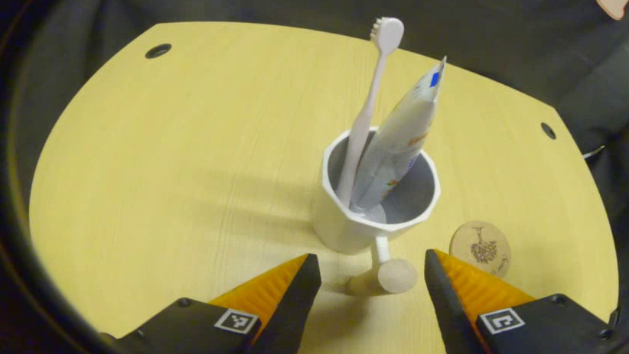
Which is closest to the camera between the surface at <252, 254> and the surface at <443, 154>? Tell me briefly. The surface at <252, 254>.
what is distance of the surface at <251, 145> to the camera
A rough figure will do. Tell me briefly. 28 cm or so.
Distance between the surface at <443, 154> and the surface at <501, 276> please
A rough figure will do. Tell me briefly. Somewhere around 20 cm.
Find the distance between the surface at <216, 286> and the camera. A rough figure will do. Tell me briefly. Roughly 20 cm from the viewpoint.
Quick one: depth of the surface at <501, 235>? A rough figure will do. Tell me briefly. 23 cm from the camera.
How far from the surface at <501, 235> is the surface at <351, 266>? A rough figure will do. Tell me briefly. Best guess: 20 cm.
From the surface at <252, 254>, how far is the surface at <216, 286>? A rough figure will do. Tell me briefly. About 5 cm.
